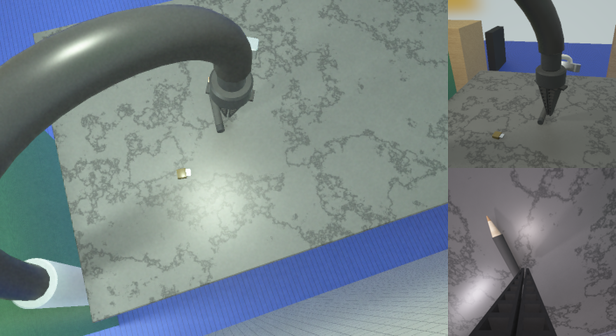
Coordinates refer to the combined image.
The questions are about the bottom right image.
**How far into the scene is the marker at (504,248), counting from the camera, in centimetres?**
Approximately 12.3 cm.

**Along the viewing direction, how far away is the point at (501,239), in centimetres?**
I'd say 11.9 cm.

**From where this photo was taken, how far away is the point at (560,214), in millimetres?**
121 mm, roughly.

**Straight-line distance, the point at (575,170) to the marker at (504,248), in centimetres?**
I'd say 15.2 cm.

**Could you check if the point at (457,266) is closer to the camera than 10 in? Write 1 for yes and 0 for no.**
1

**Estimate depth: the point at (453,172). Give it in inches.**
I'd say 4.1 in.

